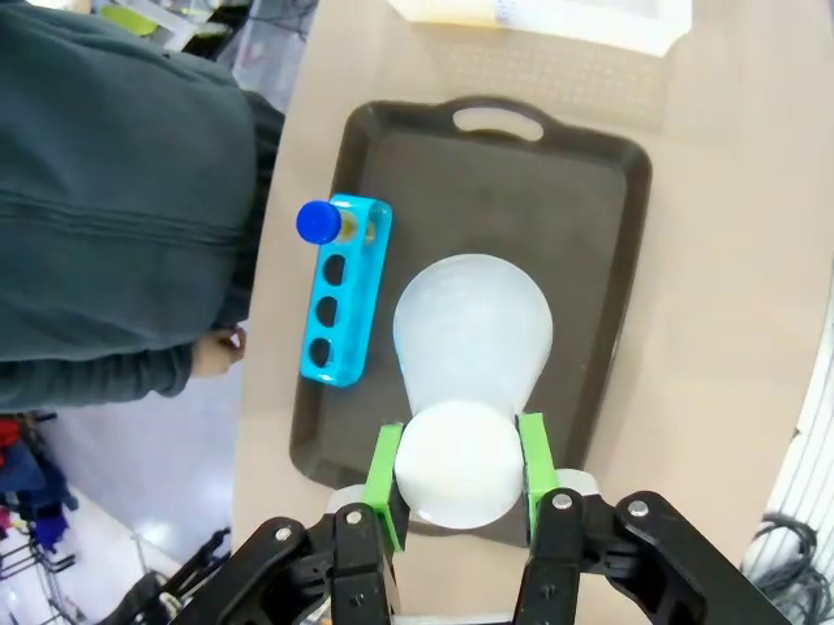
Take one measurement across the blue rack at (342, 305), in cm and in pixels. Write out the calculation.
Real size ≈ 17.3 cm
Edges: (314, 381), (349, 194)
Size in the image = √((349 − 314)² + (381 − 194)²) = 190 px
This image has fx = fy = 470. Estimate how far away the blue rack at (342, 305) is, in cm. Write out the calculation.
Depth = focal length × real size / size in the image = 470 × 17.3 / 190 = 42.8 cm
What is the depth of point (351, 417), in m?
0.48
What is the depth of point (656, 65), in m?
0.37
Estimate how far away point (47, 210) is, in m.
0.30
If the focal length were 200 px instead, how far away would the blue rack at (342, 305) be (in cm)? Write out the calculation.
Depth = focal length × real size / size in the image = 200 × 17.3 / 190 = 18.2 cm
